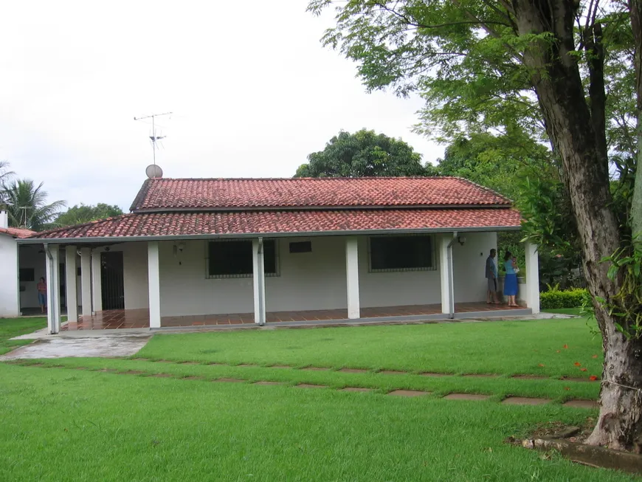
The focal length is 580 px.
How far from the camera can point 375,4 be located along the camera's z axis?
24.4 ft

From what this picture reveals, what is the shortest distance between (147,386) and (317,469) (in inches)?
158

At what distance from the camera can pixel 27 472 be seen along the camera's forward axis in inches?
163

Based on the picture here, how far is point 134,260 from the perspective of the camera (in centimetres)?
1886

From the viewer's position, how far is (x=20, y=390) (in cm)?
721

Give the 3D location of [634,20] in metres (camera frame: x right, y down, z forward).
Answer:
(2.56, -1.80, 4.72)

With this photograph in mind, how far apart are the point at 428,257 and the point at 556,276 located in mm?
5359

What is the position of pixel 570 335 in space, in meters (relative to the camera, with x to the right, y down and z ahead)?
(4.79, 1.81, 11.12)

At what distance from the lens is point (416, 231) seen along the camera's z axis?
15312mm

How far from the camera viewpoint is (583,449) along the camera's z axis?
436 centimetres

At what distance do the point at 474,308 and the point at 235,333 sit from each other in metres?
7.36

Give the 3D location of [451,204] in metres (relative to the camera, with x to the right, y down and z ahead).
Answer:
(4.11, -1.14, 18.20)

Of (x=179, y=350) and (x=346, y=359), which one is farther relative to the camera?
(x=179, y=350)

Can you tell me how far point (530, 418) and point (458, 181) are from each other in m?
17.1

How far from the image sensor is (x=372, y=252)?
1828cm

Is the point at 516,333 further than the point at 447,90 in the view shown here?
Yes

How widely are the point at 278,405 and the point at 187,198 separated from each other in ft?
42.0

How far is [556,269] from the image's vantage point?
68.0ft

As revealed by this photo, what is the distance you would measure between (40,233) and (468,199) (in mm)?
12564

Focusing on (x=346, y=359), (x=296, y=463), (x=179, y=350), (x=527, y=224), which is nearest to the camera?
(x=296, y=463)

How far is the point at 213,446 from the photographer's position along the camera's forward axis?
4617 millimetres

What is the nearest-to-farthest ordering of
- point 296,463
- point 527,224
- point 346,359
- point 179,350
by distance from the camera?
point 296,463 → point 527,224 → point 346,359 → point 179,350

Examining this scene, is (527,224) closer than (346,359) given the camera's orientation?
Yes
